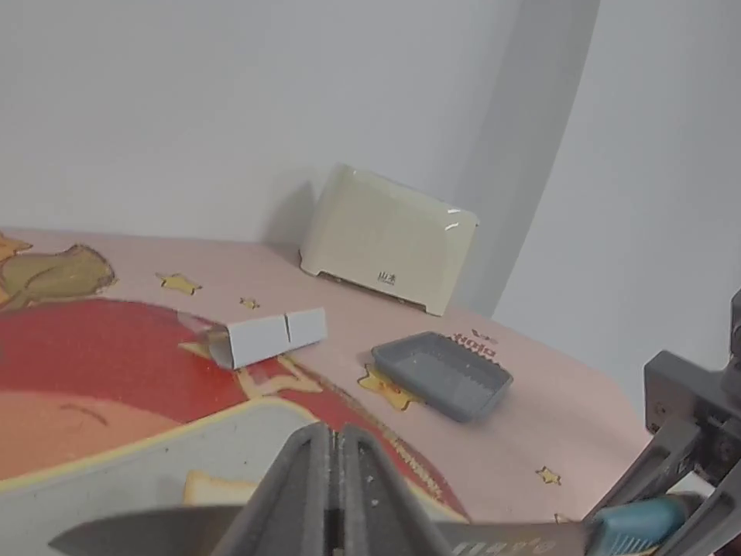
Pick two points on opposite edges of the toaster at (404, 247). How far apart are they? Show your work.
True span ~ 23.4 cm
Opposite edges: (315, 213), (461, 269)
Span in the image = sqrt((461 - 315)**2 + (269 - 213)**2) = 156 px
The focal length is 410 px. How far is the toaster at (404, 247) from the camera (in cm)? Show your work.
Depth = focal length * true span / span in the image = 410 * 23.4 / 156 = 61.5 cm
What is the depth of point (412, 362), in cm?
36.6
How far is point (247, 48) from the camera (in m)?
0.47
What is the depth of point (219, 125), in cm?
48.2
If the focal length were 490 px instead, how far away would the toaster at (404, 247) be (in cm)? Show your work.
Depth = focal length * true span / span in the image = 490 * 23.4 / 156 = 73.5 cm
